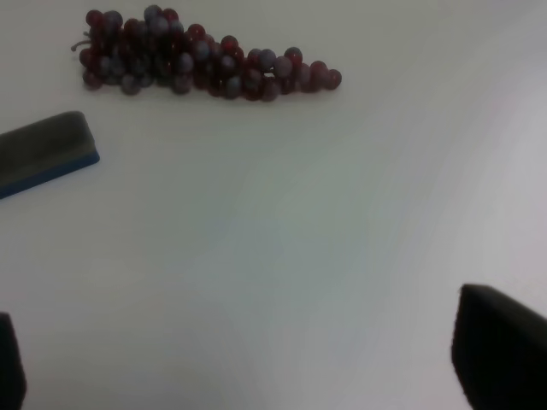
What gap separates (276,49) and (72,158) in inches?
9.34

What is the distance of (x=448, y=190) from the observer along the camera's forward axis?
444 millimetres

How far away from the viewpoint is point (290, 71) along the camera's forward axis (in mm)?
473

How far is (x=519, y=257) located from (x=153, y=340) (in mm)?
283

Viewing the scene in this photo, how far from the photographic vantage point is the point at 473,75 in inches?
20.38

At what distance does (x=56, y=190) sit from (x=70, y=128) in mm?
59

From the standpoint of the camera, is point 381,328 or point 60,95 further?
point 60,95

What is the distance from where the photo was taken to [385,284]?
39.9 cm

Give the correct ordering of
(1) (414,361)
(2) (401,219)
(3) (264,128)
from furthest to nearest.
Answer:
1. (3) (264,128)
2. (2) (401,219)
3. (1) (414,361)

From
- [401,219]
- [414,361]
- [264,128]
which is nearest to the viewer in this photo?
[414,361]

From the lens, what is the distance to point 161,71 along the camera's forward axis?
1.657 feet

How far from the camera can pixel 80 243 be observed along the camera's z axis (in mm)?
437

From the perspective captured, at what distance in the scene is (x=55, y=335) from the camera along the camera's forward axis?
393 mm

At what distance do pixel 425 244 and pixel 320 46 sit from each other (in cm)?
25.5

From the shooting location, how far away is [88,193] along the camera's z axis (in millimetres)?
465

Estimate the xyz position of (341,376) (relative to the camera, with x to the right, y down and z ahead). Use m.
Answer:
(0.043, 0.110, 0.363)

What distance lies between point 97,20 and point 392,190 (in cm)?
31.4

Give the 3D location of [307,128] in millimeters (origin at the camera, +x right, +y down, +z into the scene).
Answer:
(27, -82, 492)

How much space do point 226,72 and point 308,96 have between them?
8.5 cm

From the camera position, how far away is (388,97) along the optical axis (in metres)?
0.508

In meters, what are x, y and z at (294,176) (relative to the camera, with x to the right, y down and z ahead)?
(0.014, -0.035, 0.462)

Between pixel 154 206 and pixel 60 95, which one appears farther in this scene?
pixel 60 95

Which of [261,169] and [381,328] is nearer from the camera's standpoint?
[381,328]
